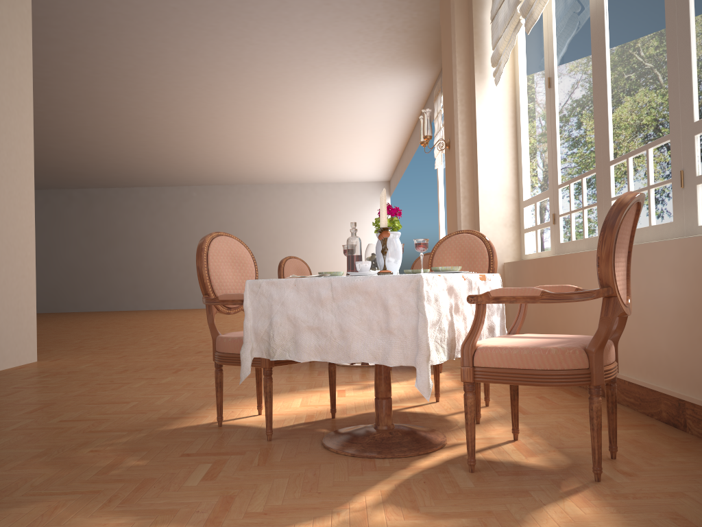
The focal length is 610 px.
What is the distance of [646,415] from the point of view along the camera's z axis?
2839mm

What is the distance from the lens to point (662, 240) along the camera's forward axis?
294 cm

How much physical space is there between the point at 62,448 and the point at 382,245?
157 cm

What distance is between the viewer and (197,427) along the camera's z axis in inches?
112

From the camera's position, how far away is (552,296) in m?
1.91

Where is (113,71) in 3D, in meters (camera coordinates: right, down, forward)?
(-3.62, -3.05, 9.28)

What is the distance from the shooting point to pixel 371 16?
762 cm

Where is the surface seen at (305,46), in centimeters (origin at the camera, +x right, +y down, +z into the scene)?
(-64, -314, 852)

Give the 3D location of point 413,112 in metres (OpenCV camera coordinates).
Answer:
(1.22, -3.12, 11.95)

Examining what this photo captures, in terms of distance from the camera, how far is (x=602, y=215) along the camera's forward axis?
360 cm

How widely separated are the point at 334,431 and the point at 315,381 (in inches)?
57.8

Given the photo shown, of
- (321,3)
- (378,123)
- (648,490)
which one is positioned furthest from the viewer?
(378,123)

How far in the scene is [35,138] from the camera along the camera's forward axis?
13.2 meters

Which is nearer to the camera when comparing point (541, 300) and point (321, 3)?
point (541, 300)

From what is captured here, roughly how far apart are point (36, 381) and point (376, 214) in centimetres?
1599

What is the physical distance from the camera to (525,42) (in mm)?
5011

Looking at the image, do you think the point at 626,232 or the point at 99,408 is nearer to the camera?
the point at 626,232

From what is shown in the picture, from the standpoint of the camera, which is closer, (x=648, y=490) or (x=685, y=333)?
(x=648, y=490)

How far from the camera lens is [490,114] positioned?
5292mm

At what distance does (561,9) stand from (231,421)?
11.4 feet

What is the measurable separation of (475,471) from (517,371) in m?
0.39

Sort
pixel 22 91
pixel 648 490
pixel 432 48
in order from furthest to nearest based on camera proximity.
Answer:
pixel 432 48 → pixel 22 91 → pixel 648 490

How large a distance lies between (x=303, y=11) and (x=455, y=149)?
3222 millimetres
